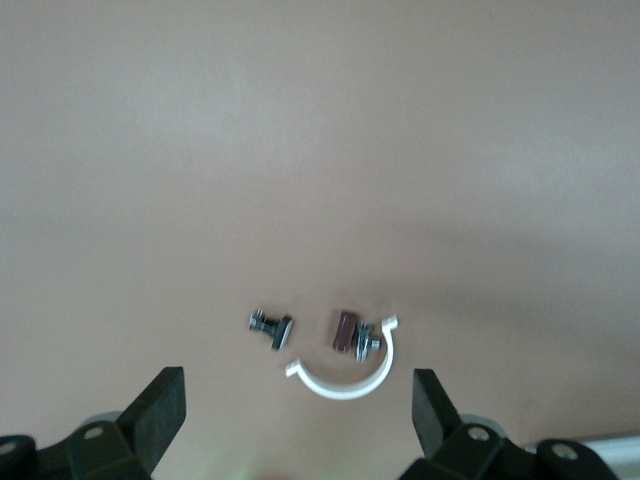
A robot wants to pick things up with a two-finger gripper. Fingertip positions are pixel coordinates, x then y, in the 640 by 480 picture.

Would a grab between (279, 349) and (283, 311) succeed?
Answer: Yes

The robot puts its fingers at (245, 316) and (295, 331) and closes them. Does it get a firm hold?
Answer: Yes

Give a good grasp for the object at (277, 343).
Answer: [[268, 346], [271, 314]]

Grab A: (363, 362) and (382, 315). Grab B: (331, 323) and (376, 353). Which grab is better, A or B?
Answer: B

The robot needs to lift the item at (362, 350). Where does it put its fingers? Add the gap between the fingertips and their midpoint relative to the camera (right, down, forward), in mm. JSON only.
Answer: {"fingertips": [[333, 318], [373, 352]], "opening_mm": 87, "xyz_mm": [49, 147, 626]}

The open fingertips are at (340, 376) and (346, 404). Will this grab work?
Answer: Yes

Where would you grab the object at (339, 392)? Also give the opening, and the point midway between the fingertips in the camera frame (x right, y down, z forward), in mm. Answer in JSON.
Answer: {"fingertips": [[361, 371], [371, 393]], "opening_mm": 44, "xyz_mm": [73, 230, 642]}

